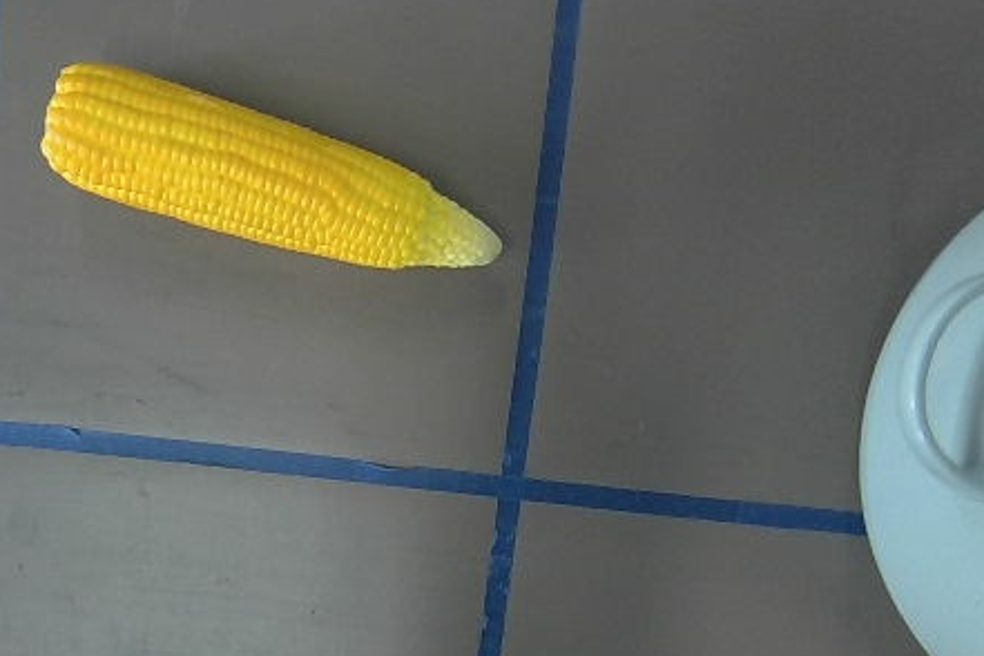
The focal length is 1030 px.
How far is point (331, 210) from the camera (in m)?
0.39
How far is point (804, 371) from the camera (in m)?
0.43
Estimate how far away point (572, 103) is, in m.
0.42
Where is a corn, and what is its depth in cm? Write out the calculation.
Pixel: (143, 141)
Edge pixels: (47, 109), (494, 258)
Apparent size = sqrt((494 - 47)^2 + (258 - 109)^2) = 471 px
True size: about 17.9 cm
Depth = focal length * true size / apparent size = 1030 * 17.9 / 471 = 39.1 cm
